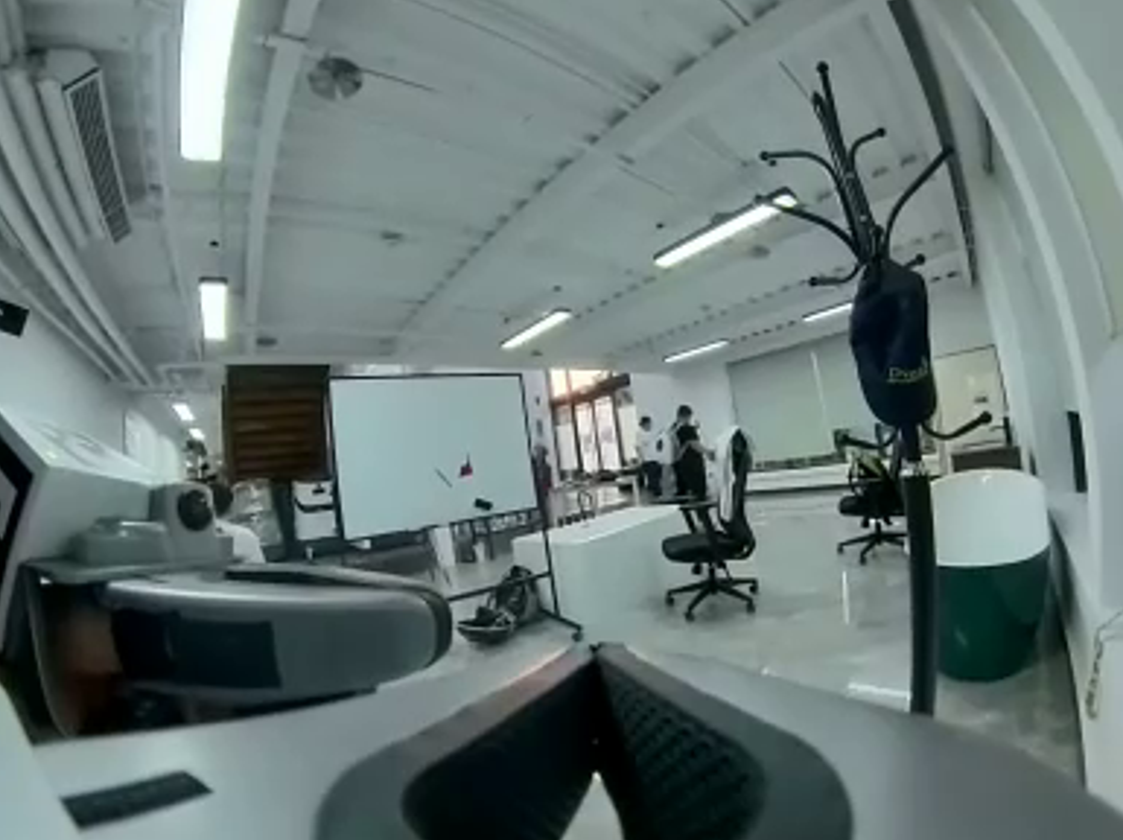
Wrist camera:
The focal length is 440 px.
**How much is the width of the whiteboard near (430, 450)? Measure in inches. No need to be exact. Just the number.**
46

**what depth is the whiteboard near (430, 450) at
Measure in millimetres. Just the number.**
2538

